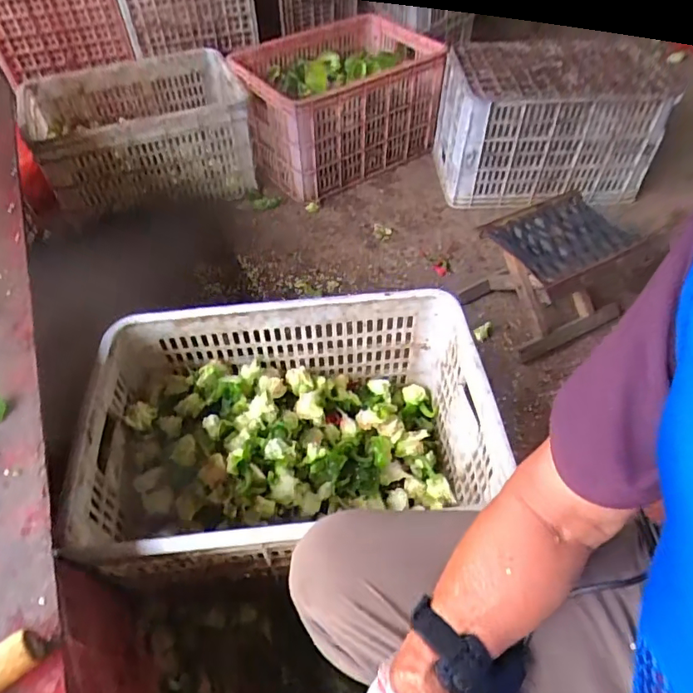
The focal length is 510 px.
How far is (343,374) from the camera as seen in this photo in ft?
2.92

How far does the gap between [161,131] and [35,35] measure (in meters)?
0.58

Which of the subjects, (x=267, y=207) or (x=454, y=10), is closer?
(x=267, y=207)

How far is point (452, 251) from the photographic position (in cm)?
125.1

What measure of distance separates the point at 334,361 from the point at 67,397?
745 millimetres

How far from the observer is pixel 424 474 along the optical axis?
2.793 feet

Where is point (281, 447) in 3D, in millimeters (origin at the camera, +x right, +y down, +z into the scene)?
(-96, 148, 744)

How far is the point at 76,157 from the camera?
1.19 m

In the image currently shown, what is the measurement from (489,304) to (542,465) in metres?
0.77

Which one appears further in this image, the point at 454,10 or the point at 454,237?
the point at 454,10

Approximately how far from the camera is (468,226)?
1327 millimetres

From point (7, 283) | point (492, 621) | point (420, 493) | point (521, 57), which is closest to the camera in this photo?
point (492, 621)

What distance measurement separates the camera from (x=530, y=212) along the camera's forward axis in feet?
3.41

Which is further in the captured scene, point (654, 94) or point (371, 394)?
point (654, 94)

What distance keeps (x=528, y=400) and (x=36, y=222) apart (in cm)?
122.5

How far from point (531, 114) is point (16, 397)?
117.0cm

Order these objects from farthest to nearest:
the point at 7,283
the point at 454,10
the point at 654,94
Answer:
the point at 454,10, the point at 654,94, the point at 7,283

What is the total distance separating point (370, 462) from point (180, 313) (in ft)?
1.23

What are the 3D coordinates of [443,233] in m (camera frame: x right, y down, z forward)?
(0.243, -0.282, 1.278)

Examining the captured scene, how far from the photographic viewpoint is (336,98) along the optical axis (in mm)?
1191

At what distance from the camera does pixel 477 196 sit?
1.32 m

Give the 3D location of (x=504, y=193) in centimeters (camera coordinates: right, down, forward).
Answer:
(41.0, -39.8, 132.2)

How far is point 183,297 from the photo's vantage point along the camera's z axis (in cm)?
118.9
